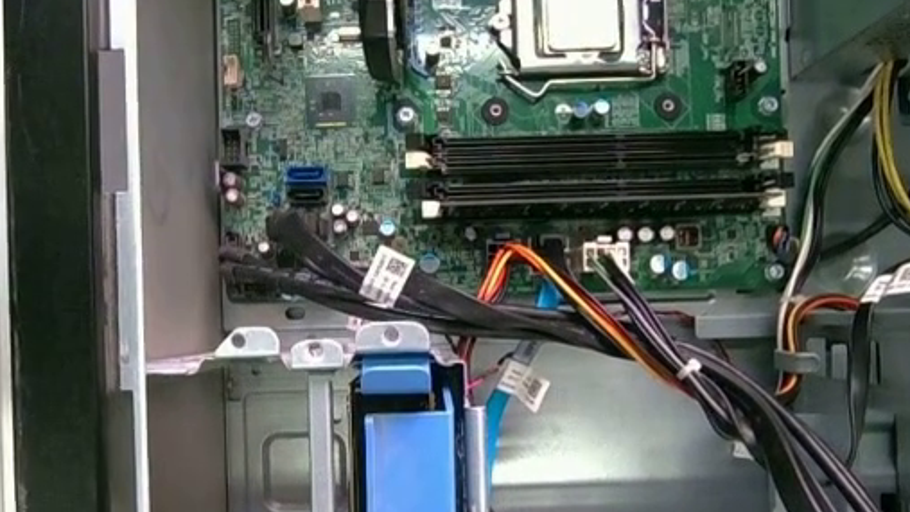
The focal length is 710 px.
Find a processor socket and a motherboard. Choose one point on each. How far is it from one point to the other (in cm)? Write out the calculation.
Processor socket: pixel (571, 22), depth ≈ 30.2 cm
Motherboard: pixel (471, 67), depth ≈ 30.7 cm
Gap across the image ≈ 4.6 cm
Depth gap = 30.7 − 30.2 = 0.5 cm
Distance = √(gap across the image² + depth gap²) = √(4.6² + 0.5²) = 4.6 cm
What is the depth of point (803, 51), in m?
0.305
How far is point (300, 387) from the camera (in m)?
0.321
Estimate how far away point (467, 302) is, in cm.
23.9
